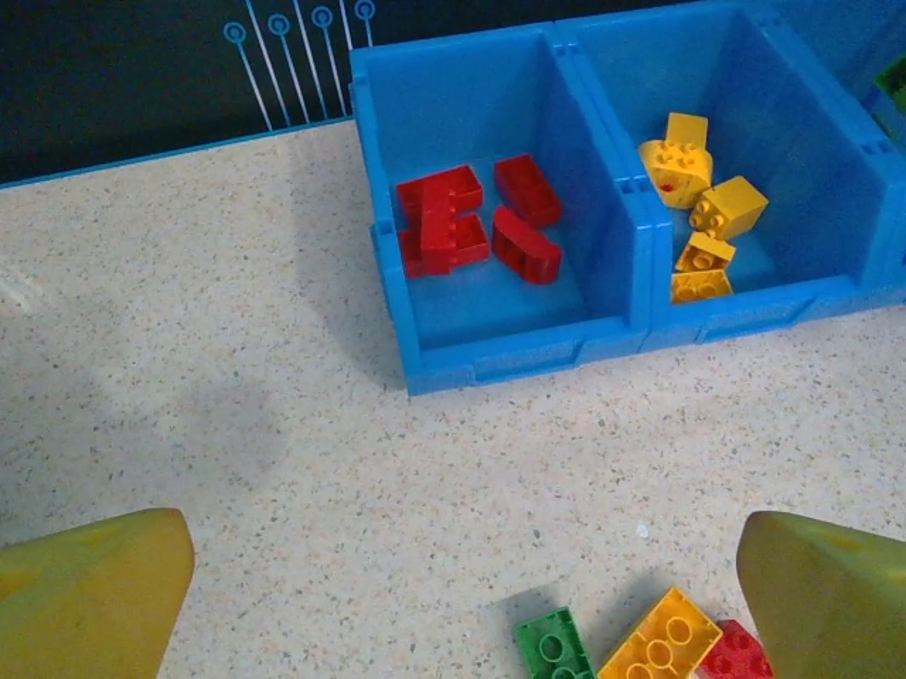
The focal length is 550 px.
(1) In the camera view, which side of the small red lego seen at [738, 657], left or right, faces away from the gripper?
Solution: Right.
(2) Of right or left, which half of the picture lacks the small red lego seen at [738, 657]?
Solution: Left.
